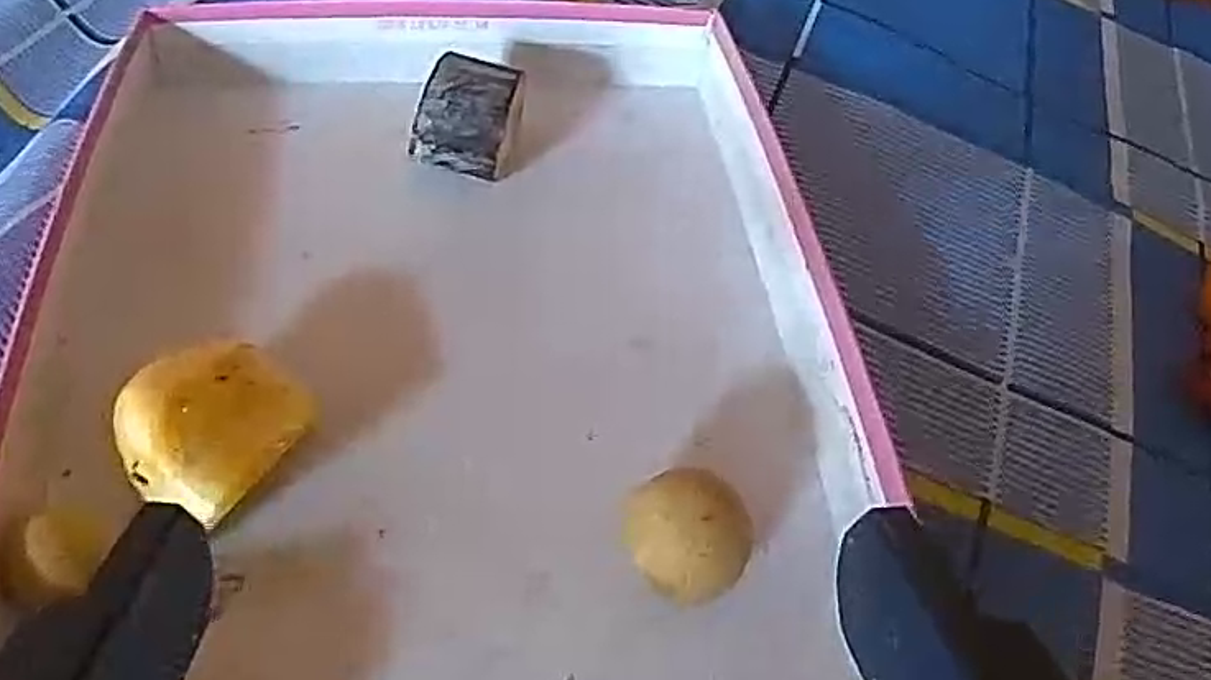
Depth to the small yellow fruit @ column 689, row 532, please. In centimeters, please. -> 18.9 cm
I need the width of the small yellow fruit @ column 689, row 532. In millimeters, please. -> 24 mm
